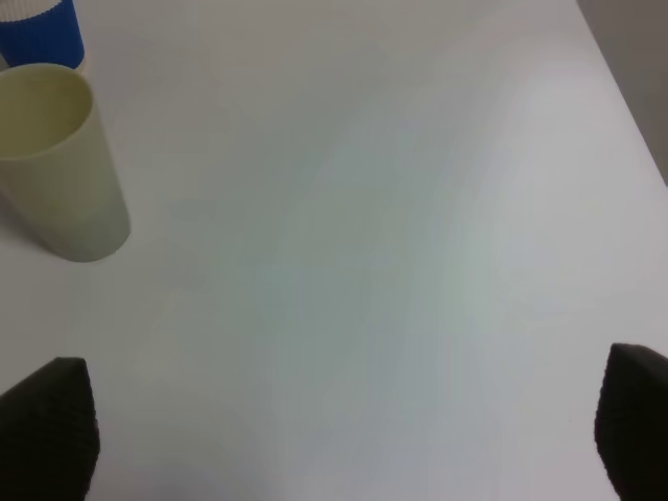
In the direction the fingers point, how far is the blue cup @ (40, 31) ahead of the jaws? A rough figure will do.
The blue cup @ (40, 31): 14 in.
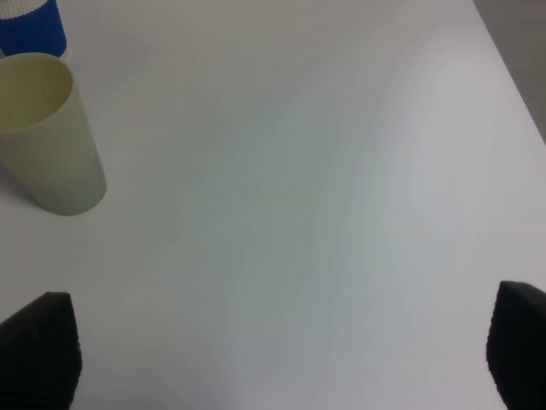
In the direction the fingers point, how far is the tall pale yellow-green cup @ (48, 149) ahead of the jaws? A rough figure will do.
The tall pale yellow-green cup @ (48, 149): 9 in.
